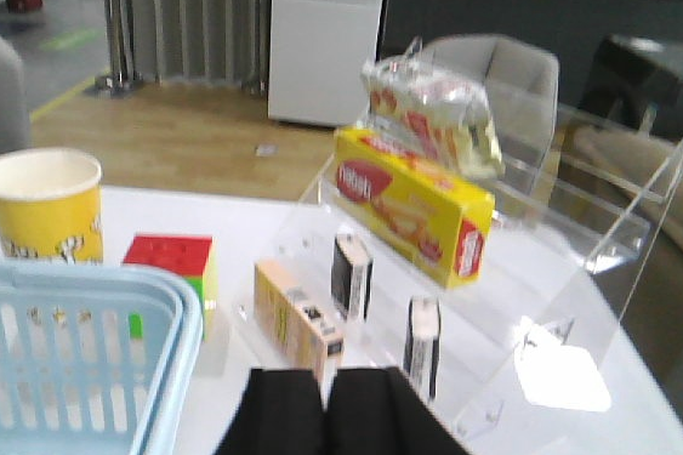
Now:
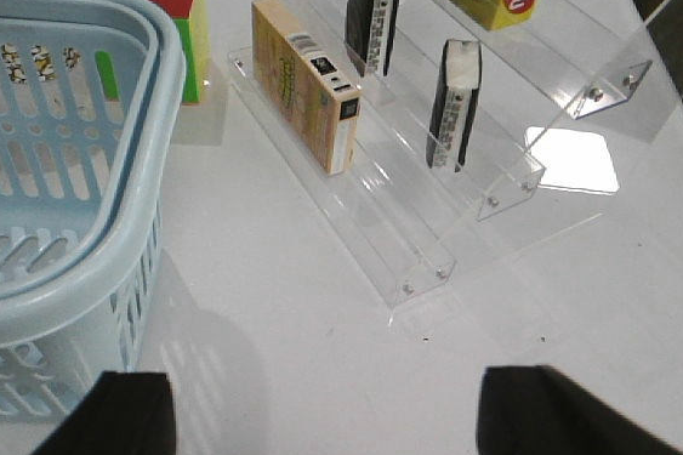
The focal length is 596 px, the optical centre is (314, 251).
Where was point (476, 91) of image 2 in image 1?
[436, 340]
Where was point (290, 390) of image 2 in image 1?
out of view
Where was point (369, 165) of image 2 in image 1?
hidden
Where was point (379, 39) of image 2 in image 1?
[358, 295]
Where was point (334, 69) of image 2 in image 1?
[321, 315]
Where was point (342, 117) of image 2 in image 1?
[329, 355]
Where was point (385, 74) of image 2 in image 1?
[364, 319]
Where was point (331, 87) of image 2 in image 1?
[320, 332]
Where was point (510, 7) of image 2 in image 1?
[459, 275]
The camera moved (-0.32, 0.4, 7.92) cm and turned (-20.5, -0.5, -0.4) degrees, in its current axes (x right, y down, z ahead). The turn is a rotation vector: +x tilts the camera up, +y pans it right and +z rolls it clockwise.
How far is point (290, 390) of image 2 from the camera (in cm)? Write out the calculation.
Same point in image 1: out of view, so can't triangulate
Depth by eye ≈ 40.8 cm
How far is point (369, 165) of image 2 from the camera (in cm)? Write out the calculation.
Same point in image 1: hidden, so can't triangulate
Depth by eye ≈ 54.6 cm
